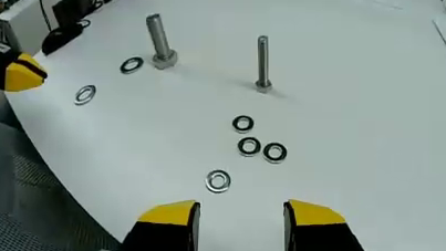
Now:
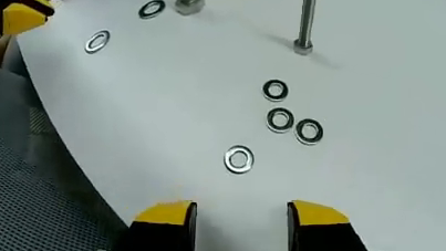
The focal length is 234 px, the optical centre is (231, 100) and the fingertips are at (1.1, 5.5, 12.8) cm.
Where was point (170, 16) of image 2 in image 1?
[149, 70]
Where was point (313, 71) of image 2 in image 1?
[275, 105]
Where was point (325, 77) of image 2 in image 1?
[287, 109]
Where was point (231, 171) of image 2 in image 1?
[212, 191]
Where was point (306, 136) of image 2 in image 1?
[272, 156]
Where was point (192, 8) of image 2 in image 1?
[167, 62]
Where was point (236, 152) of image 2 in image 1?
[215, 176]
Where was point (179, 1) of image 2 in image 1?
[156, 57]
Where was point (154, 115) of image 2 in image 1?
[141, 153]
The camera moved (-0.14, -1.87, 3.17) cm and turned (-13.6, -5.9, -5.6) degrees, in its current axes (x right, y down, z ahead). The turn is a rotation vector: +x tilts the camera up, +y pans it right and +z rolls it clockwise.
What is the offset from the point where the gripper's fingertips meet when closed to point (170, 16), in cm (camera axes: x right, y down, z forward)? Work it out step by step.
Match in image 1: (149, 70)
Lens distortion: too large to triangulate
Depth by eye: about 24.8 cm
Right of the camera: about -6.9 cm
Down from the camera: about -9.6 cm
Offset = (right, down, depth) - fingertips = (-6.9, -9.6, 24.8) - (1.1, 5.5, 12.8) = (-8.0, -15.1, 12.0) cm
Between the fingers? no
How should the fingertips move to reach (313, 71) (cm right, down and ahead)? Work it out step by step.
Match in image 1: (275, 105)
Lens distortion: too large to triangulate
Depth by eye: about 18.3 cm
Right of the camera: about 6.8 cm
Down from the camera: about -2.4 cm
Offset = (right, down, depth) - fingertips = (6.8, -2.4, 18.3) - (1.1, 5.5, 12.8) = (5.7, -7.9, 5.5) cm
Between the fingers? no
